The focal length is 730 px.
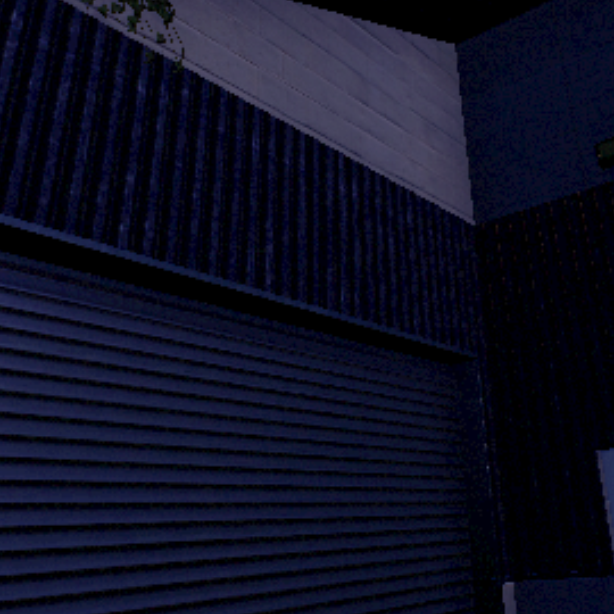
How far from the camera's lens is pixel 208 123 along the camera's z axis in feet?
17.2

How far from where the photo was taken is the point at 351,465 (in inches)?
233

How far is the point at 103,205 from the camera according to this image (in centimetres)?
451

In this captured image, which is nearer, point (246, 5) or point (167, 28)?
point (167, 28)

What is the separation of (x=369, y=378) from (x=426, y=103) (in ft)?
10.7

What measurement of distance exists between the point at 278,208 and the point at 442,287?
223cm

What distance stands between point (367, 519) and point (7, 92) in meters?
3.90

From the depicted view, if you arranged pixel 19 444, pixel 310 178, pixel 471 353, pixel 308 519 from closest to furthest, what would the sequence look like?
pixel 19 444, pixel 308 519, pixel 310 178, pixel 471 353

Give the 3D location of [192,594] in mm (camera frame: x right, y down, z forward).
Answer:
(-598, 1587, 4707)

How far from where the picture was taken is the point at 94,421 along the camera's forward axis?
445 centimetres

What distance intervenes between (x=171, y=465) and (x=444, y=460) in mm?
2957

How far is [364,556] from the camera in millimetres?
5824

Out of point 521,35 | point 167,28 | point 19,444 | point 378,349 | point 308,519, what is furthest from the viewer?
point 521,35

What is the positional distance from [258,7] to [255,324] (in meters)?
2.62

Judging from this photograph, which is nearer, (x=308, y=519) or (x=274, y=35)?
(x=308, y=519)

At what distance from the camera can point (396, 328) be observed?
6.41 meters

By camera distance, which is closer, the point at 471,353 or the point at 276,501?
the point at 276,501

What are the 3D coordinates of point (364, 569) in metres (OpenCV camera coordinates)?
(0.48, 1.88, 5.80)

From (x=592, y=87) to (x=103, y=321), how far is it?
5469mm

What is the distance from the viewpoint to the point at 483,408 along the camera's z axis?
23.1 ft

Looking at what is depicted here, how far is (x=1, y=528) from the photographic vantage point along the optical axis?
402 centimetres

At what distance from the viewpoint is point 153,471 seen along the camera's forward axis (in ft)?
15.3

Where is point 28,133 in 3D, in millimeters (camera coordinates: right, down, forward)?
(-1505, -994, 4244)
